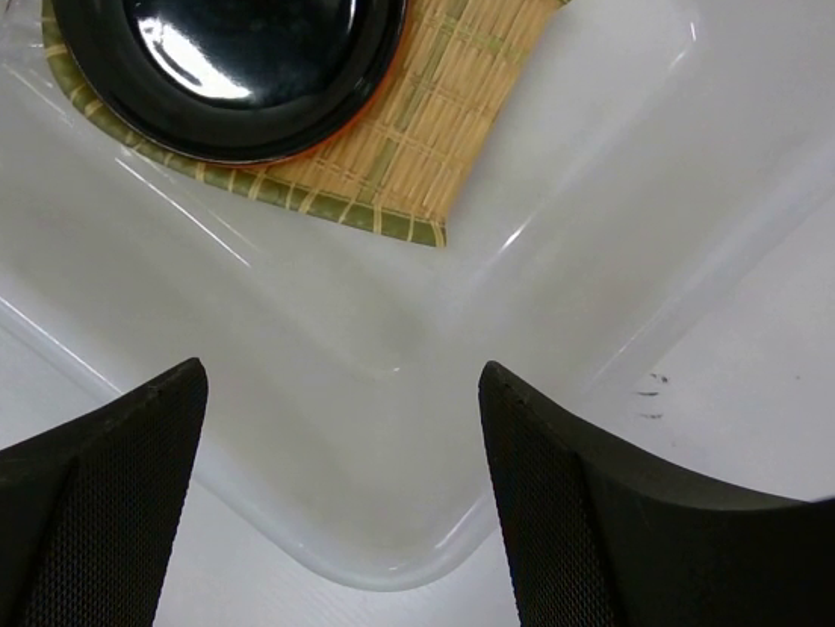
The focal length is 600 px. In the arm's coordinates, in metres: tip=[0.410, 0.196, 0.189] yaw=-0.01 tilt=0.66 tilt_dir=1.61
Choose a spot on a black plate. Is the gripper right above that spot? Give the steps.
Black plate: at (238, 50)
Going straight down, the gripper lands at: (368, 267)
Offset right in the picture ≈ -0.055 m
Offset up in the picture ≈ 0.100 m
Picture right, in the arm's axes = (cos(yaw), sin(yaw)) = (cos(-0.01), sin(-0.01)) = (1.000, -0.010)
Picture up, in the arm's axes = (-sin(yaw), cos(yaw)) = (0.010, 1.000)
Move = offset right × picture right + offset up × picture up = -0.055 × (1.000, -0.010) + 0.100 × (0.010, 1.000) = (-0.054, 0.101) m
Target = tip + move = (0.410, 0.196) + (-0.054, 0.101) = (0.356, 0.297) m
Distance to move = √((-0.054)² + 0.101²) = 0.115 m
Lined up (within 0.02 m)? 0.115 ≥ 0.02, so no
